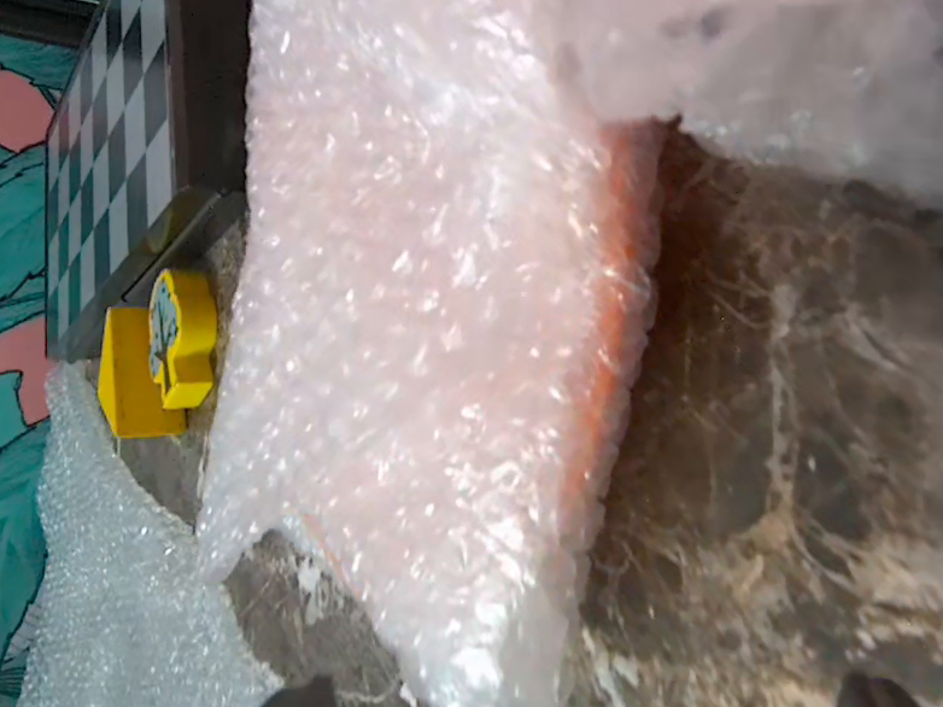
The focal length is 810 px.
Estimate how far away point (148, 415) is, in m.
0.360
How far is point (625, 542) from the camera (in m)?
0.158
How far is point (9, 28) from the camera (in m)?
0.579
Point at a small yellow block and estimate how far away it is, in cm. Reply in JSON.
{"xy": [138, 412], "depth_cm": 35.9}
